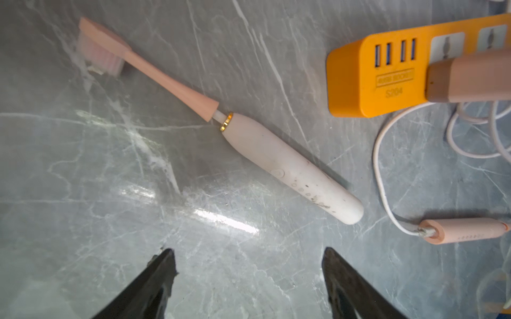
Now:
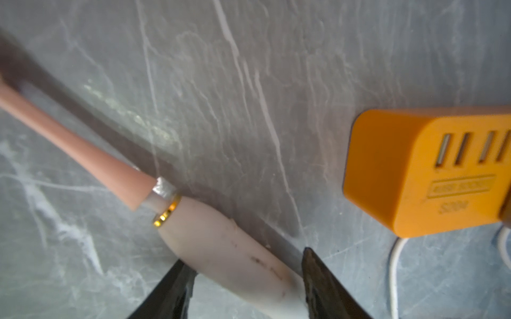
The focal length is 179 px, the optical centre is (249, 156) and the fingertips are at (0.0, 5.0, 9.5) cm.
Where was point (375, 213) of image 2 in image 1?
[348, 110]
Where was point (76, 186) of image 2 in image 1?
[160, 127]
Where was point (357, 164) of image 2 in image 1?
[333, 85]
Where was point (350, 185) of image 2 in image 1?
[332, 101]
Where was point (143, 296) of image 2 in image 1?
[207, 208]
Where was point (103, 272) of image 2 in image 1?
[180, 191]
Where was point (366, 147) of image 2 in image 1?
[336, 70]
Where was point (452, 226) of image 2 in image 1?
[397, 106]
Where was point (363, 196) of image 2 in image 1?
[340, 103]
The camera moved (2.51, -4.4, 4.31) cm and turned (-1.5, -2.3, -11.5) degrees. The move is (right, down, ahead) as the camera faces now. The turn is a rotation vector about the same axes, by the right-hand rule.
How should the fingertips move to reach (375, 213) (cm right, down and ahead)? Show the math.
In image 1: (348, 110)
Lens distortion: small, but non-square pixels can throw off triangulation
Depth by eye ~ 8.2 cm
Right of the camera ~ 5.8 cm
Down from the camera ~ 2.4 cm
From the fingertips = (right, down, depth) - fingertips = (5.8, 2.4, 8.2) - (0.0, 5.0, 9.5) = (5.8, -2.6, -1.3) cm
Is that point where the fingertips would close? no
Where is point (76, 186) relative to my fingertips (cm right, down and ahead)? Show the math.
In image 1: (160, 127)
Lens distortion: small
Corrected for the turn = (160, 127) rotated by (1.5, 2.3, 11.5) degrees = (176, 106)
Parallax in x = 176 - 76 = 100 px
Pixels from centre = 176 - 249 = -73 px
Depth = (focal length * move right - pixels from centre * move ahead) / parallax = (179 * 2.51 - (-73) * 4.31) / 100 = (449.29 - (-314.63)) / 100 = 763.92 / 100 = 7.6 cm
Right of the camera = (x - centre x) * depth / focal length = (76 - 249) * 7.6 / 179 = -7.3 cm
Down from the camera = (y - centre y) * depth / focal length = (186 - 156) * 7.6 / 179 = 1.3 cm
From the fingertips = (right, down, depth) - fingertips = (-7.3, 1.3, 7.6) - (0.0, 5.0, 9.5) = (-7.3, -3.7, -1.9) cm
Is that point where the fingertips would close? no
